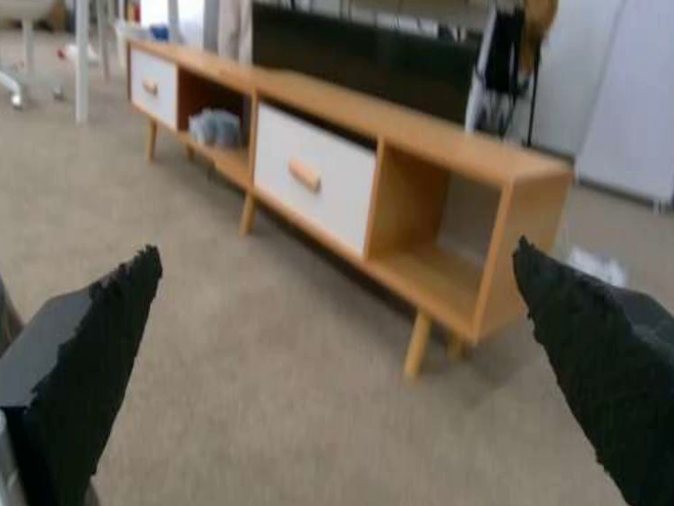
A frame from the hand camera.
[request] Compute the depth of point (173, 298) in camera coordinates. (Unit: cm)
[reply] I'd estimate 107 cm.
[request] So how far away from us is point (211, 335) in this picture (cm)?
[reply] It's roughly 99 cm from the lens.
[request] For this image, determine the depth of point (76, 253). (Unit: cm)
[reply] Close to 114 cm.
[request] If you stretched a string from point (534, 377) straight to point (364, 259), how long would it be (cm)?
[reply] Around 49 cm, point to point.
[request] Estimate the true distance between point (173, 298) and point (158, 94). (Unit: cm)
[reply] My estimate is 92 cm.
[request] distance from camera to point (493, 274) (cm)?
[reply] I'd estimate 82 cm.
